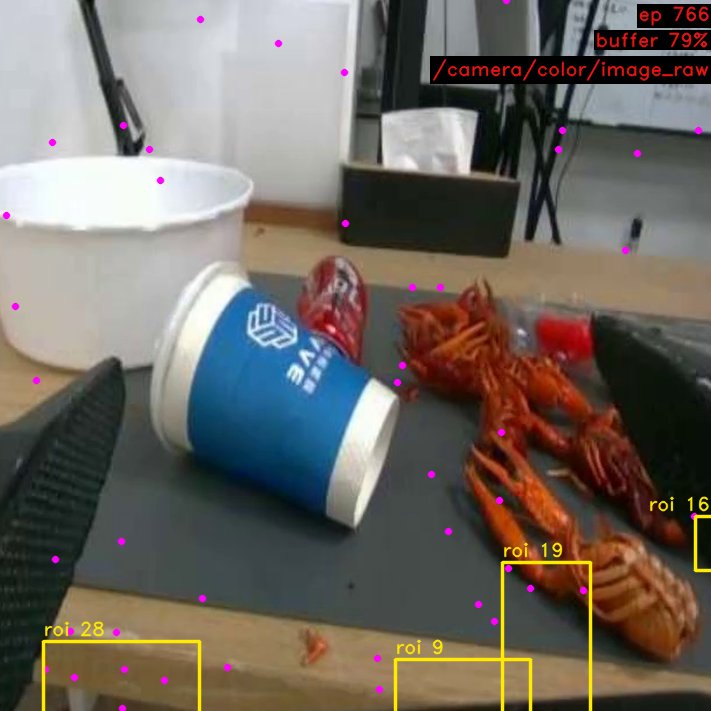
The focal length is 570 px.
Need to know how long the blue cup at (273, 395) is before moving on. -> 5.1 in
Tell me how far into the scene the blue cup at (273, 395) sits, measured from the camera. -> 11.1 in
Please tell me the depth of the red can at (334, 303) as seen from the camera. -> 14.7 in
